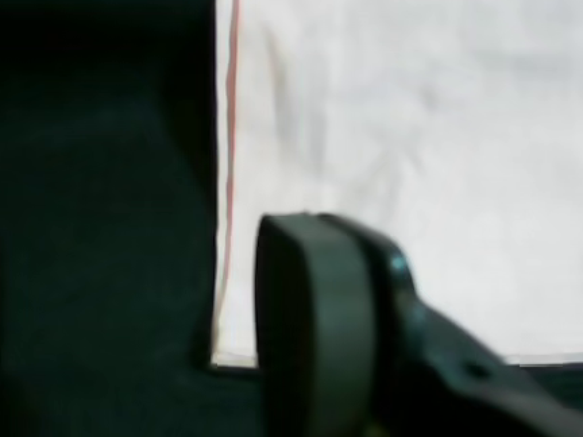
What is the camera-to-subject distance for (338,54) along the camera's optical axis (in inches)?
7.89

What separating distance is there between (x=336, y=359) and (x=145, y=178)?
12.1 cm

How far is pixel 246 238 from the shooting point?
0.186m

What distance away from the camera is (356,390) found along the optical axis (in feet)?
0.286

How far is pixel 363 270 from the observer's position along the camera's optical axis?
9.1 centimetres

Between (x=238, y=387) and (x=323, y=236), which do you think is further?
(x=238, y=387)

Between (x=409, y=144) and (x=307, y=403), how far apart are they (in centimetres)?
11.2

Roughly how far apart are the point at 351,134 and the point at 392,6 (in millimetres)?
37

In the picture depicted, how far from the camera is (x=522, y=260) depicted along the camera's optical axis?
0.589 feet

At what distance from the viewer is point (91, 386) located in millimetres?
177

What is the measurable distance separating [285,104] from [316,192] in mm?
25

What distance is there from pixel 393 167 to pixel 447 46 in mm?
34

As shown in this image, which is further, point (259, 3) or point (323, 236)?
point (259, 3)

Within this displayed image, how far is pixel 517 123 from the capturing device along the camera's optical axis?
0.191 metres

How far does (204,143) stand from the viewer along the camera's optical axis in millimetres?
197

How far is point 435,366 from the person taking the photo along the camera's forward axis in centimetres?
8.4

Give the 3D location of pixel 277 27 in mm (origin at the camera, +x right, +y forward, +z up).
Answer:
(-5, 205, 50)

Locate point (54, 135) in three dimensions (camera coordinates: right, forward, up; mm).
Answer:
(-67, 202, 24)

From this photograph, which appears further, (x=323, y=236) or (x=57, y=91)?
(x=57, y=91)

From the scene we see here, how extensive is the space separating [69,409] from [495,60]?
0.136m

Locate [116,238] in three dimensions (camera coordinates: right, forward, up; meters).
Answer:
(-0.046, 0.190, -0.005)
